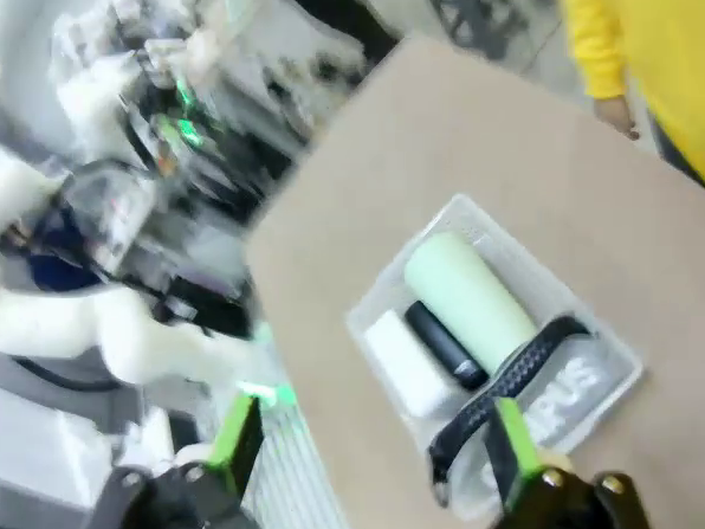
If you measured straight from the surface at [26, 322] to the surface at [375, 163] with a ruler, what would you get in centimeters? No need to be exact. 67
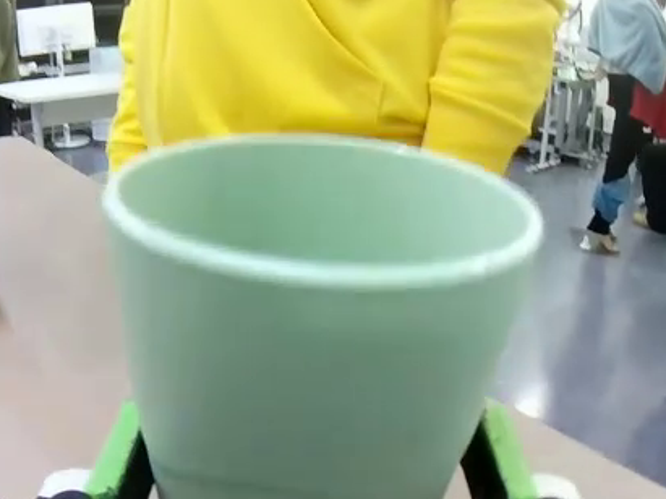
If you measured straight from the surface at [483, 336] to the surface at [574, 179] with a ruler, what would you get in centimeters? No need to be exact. 426
